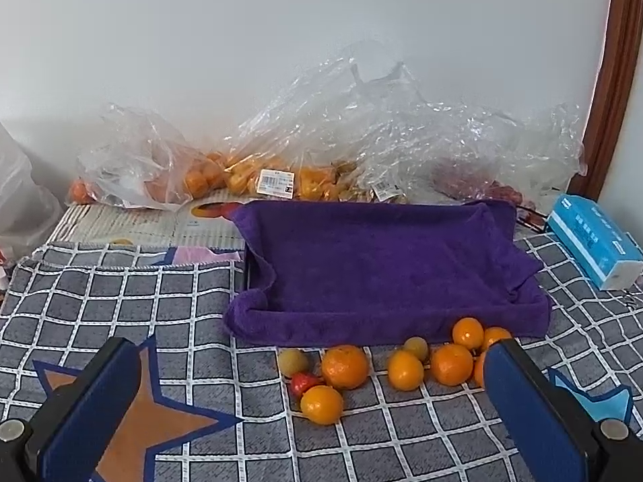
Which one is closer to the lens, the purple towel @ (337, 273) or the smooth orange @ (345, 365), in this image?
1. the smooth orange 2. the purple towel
1
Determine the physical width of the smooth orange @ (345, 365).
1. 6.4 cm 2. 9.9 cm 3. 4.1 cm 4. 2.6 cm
3
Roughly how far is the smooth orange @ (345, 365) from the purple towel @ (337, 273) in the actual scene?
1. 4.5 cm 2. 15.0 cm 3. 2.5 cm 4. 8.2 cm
2
